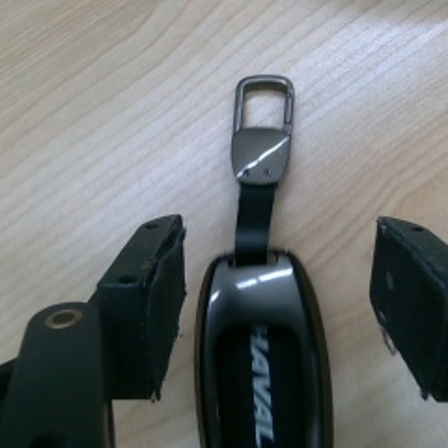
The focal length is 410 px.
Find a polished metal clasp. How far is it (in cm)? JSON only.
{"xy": [262, 144], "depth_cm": 13.8}
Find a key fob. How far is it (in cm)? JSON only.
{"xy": [262, 378], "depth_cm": 12.1}
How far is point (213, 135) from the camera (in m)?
0.152
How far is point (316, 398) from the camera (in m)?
0.119
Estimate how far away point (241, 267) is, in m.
0.129
